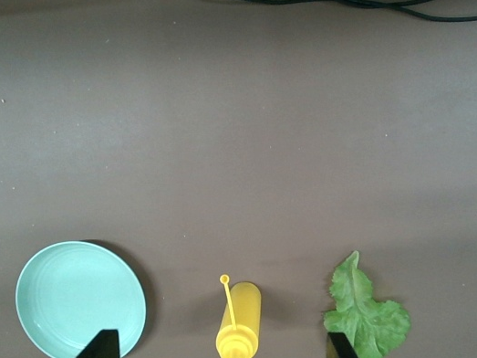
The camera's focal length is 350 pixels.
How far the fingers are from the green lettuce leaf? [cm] 41.7cm.
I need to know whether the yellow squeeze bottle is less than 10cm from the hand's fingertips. No.
